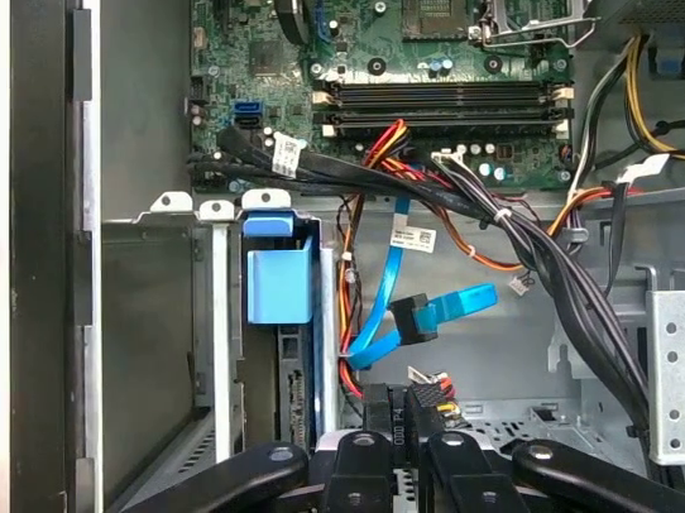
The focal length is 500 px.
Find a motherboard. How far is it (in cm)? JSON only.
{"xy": [346, 19], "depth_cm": 32.5}
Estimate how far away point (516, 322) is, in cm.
33.6
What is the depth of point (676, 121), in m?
0.330
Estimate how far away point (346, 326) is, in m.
0.260
